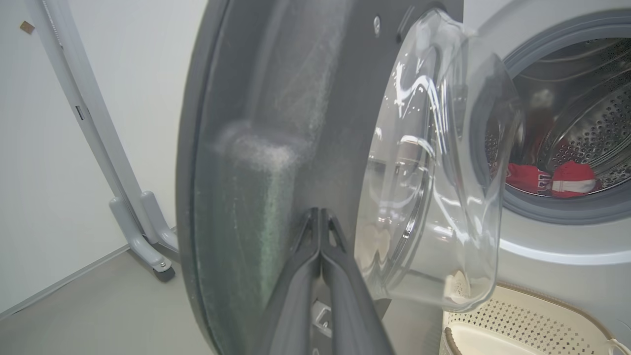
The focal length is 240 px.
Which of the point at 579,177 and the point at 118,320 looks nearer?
the point at 579,177

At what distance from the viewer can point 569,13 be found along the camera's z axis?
0.290m

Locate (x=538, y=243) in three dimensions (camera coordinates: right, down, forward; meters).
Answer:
(0.413, 0.125, 0.428)

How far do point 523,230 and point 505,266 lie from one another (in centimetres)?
8.2

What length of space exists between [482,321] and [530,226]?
0.235 meters

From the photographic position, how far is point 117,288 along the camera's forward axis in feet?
2.045

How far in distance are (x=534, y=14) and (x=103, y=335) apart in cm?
100.0

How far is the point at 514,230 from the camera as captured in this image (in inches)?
17.47

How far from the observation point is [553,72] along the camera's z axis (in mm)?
515

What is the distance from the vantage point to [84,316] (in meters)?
0.556

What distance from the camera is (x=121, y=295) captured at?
606mm

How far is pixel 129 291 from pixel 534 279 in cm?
92.5

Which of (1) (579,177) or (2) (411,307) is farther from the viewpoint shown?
(2) (411,307)

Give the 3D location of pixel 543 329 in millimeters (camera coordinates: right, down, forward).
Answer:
(450, 303, 449)

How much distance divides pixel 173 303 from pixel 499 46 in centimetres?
85.7

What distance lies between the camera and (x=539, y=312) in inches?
17.41

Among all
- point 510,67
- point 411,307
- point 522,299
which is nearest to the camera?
point 510,67

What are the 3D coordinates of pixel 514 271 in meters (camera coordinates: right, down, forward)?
(0.389, 0.186, 0.455)

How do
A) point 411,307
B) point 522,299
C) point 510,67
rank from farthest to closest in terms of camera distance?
point 411,307 > point 522,299 > point 510,67

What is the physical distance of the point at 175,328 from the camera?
54.5 centimetres

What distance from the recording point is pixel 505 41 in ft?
1.120

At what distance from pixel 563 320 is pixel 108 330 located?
95.0cm
